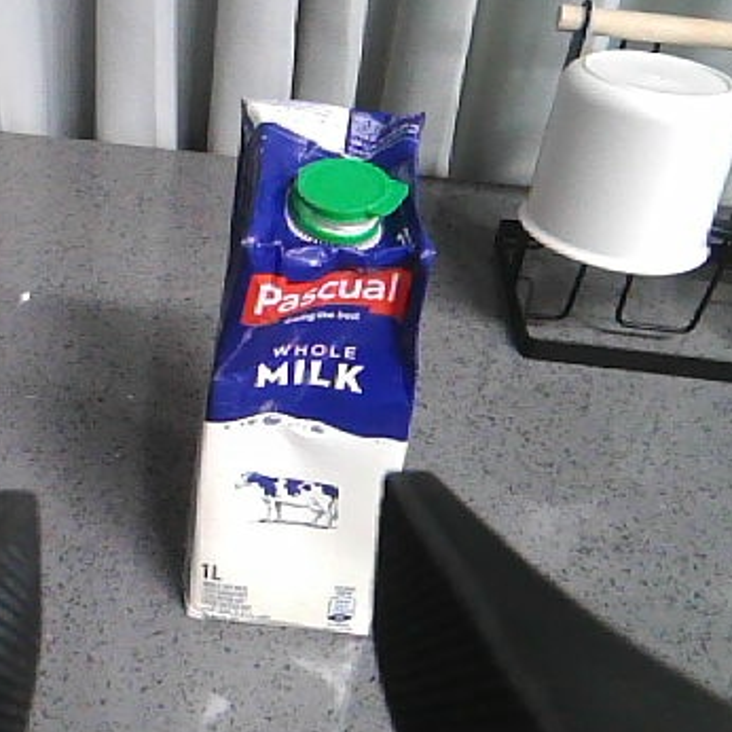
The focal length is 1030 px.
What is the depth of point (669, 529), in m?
0.484
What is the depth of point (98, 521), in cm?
46.1
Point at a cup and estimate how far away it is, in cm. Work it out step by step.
Pixel: (644, 132)
Endpoints: (640, 273), (704, 65)
Size in the image = √((704 - 640)² + (273 - 65)²) = 218 px
Real size ≈ 10.7 cm
Depth = focal length × real size / size in the image = 1030 × 10.7 / 218 = 50.6 cm
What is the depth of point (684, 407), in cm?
55.9
